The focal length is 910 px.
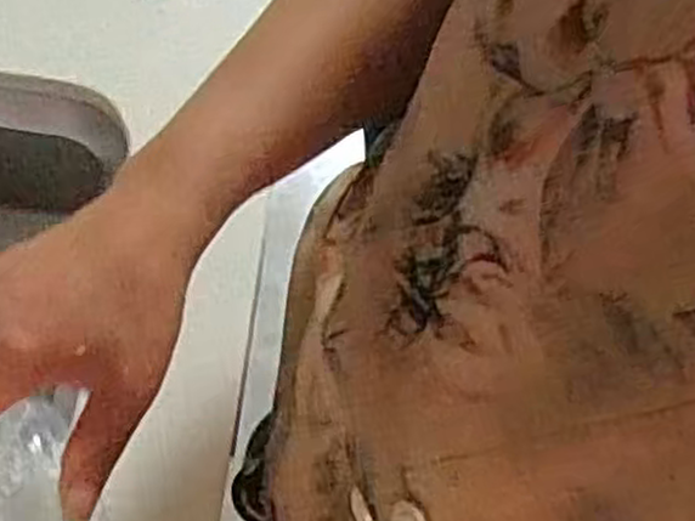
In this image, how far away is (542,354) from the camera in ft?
0.806

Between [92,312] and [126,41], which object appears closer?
[92,312]

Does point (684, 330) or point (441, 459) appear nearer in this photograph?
point (684, 330)

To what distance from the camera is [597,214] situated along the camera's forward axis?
0.236 m

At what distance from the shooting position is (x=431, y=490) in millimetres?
272

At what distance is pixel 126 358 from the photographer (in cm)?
33.0

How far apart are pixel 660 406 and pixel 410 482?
0.086 meters

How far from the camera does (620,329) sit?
231 millimetres

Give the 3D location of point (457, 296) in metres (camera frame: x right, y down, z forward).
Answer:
(0.028, 0.010, 0.266)

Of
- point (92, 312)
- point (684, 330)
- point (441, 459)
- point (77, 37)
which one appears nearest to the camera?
point (684, 330)

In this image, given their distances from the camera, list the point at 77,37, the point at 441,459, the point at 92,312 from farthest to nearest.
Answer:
the point at 77,37
the point at 92,312
the point at 441,459

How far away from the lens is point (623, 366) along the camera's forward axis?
0.750 feet

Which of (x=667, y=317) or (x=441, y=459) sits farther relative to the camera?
(x=441, y=459)

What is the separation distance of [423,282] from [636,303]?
0.066 metres

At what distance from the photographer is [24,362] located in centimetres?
31.2

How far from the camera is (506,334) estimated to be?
25.4cm

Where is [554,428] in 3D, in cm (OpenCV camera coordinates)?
(4.9, 4.1, 23.9)

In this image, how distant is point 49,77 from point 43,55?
0.69 inches

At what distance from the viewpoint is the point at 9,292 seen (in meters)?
0.325

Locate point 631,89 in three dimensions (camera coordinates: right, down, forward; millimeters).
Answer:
(63, -40, 228)

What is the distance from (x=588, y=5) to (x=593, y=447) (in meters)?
0.107

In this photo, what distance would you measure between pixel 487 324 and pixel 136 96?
462 mm

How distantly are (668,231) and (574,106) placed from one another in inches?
1.48
